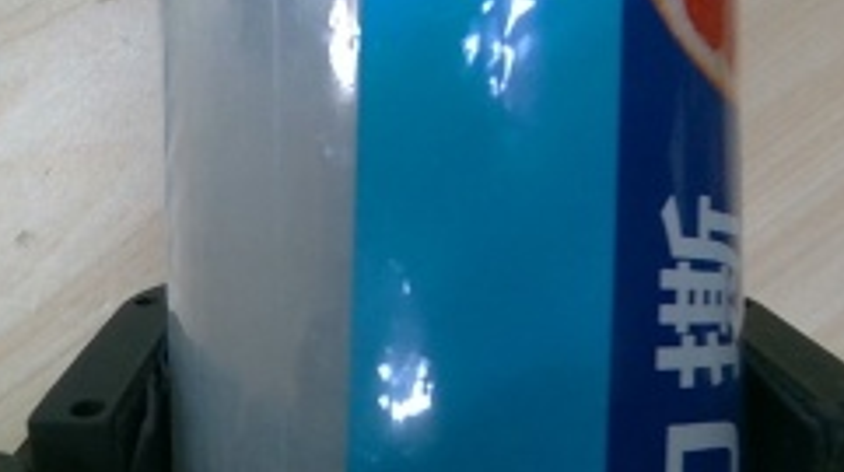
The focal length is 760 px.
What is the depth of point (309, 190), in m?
0.064
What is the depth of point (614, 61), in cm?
6.3
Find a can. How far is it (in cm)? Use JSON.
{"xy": [453, 187], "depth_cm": 6.3}
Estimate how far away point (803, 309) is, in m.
0.192
